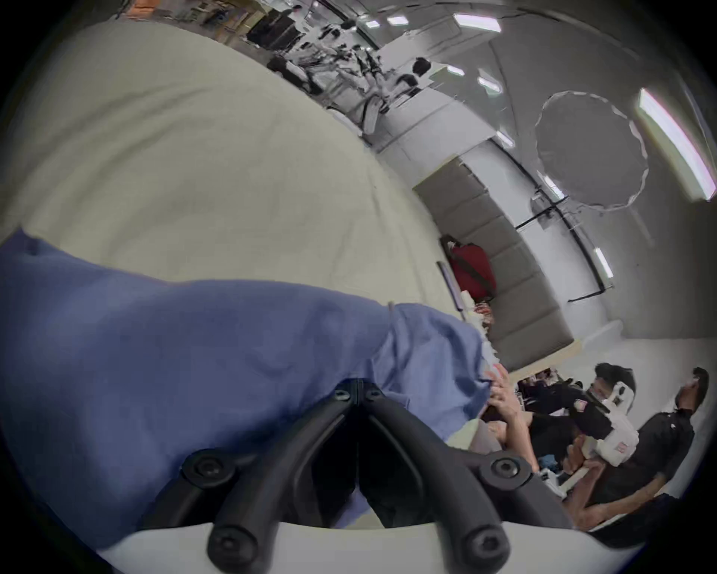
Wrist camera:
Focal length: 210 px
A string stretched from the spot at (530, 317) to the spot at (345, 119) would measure 7.9 ft.
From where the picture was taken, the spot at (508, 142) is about 16.9 ft away.
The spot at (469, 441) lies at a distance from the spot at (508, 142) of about 29.5 ft.
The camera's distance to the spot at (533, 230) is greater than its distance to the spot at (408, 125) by 7.3 ft.
